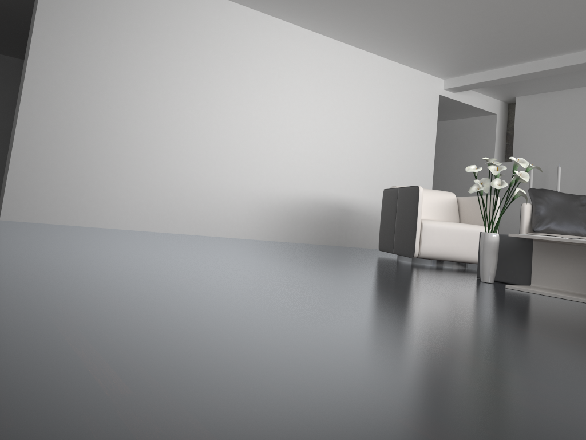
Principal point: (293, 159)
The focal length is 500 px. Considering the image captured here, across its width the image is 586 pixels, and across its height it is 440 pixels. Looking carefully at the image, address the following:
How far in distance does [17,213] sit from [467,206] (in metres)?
3.99

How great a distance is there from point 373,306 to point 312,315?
0.36m

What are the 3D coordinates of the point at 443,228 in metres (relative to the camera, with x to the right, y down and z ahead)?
(1.27, 0.58, 4.23)

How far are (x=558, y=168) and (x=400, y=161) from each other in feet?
6.98

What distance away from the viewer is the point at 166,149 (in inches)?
194

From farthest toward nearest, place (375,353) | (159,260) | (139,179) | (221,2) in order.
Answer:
(221,2)
(139,179)
(159,260)
(375,353)

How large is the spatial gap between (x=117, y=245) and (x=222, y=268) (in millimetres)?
930

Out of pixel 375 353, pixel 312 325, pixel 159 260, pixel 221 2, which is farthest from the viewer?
pixel 221 2

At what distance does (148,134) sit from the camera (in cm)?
484

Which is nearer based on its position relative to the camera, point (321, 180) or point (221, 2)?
point (221, 2)

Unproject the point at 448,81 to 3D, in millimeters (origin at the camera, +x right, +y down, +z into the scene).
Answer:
(2245, -1119, 7254)

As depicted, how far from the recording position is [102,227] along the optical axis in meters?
4.57

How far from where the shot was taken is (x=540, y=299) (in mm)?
2493

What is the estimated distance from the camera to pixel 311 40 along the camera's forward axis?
19.6 ft

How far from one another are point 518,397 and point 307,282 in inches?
53.8

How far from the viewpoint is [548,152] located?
23.8 ft

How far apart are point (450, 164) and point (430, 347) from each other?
7843 millimetres

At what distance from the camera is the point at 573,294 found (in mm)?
2821

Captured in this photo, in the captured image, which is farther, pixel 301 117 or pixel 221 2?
pixel 301 117

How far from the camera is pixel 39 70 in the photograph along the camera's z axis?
4.32 metres

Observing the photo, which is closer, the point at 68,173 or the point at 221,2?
the point at 68,173

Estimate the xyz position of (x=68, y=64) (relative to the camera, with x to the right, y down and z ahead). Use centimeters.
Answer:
(-198, -84, 446)

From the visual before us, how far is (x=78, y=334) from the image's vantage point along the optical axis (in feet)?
3.18
